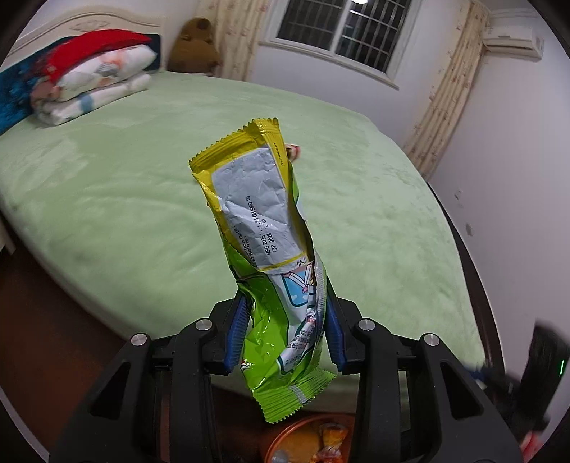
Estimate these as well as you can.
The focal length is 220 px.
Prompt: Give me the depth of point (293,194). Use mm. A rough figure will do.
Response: About 93 millimetres from the camera.

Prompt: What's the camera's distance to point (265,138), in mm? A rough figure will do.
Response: The camera is 88 millimetres from point (265,138).

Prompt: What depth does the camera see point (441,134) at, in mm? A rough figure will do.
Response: The depth is 1702 millimetres.

